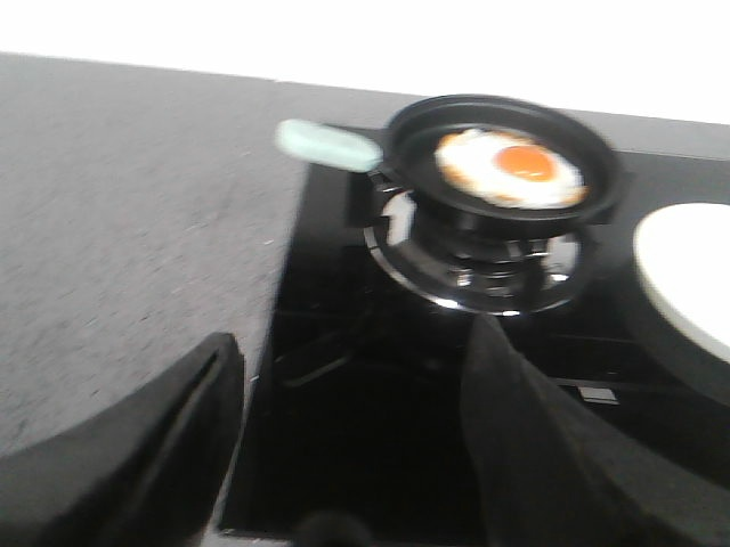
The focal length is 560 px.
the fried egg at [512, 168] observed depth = 39.6 centimeters
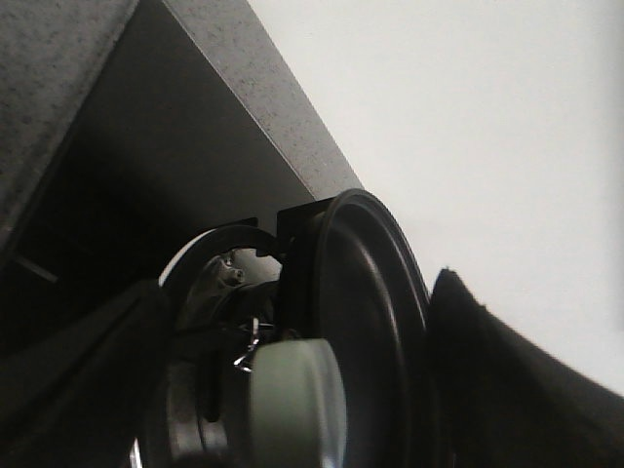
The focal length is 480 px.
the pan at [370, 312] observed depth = 27.9 centimeters
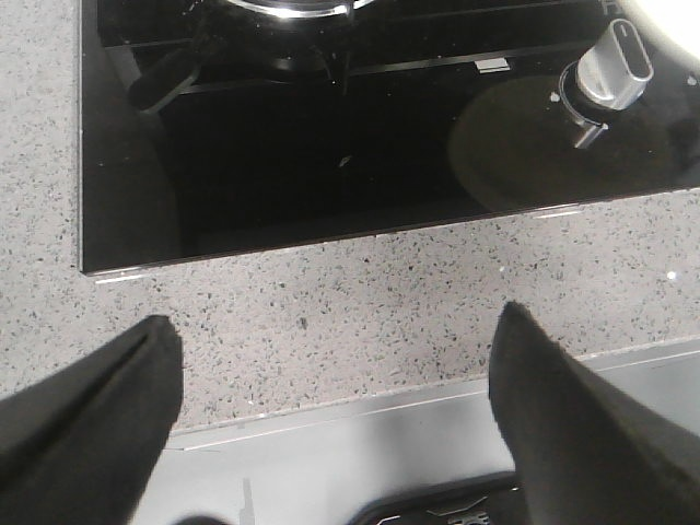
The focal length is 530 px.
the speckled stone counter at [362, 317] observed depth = 28.2 centimeters
